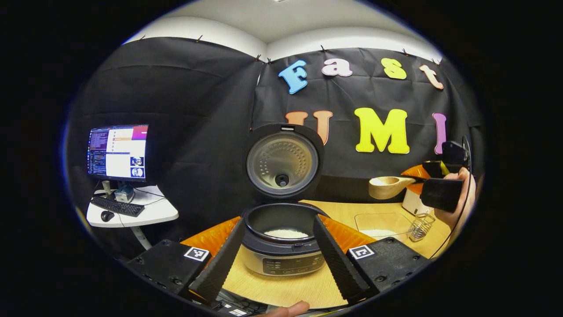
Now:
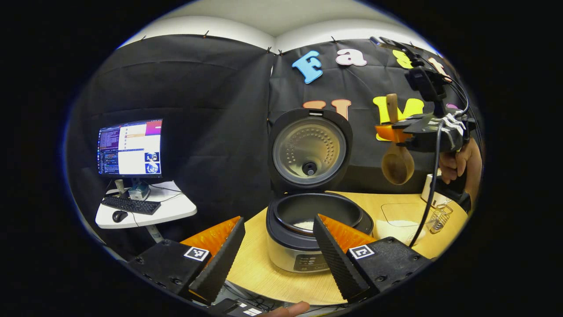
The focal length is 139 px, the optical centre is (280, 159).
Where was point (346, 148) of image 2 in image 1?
[318, 161]
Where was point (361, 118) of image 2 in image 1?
[342, 129]
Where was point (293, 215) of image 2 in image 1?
[264, 224]
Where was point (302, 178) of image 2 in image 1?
[275, 189]
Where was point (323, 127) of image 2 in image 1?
[295, 142]
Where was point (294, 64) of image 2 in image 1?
[281, 74]
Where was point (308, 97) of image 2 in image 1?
[291, 108]
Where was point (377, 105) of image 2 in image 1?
[358, 116]
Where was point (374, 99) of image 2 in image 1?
[356, 111]
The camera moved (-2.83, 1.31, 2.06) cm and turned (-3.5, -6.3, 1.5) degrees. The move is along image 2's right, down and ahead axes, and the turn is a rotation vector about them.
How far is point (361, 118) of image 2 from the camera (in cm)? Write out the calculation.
In image 1: (342, 129)
Lens distortion: too large to triangulate
Estimated depth ≈ 64.5 cm
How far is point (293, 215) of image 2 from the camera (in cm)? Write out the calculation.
In image 1: (264, 224)
Lens distortion: too large to triangulate
Estimated depth ≈ 32.6 cm
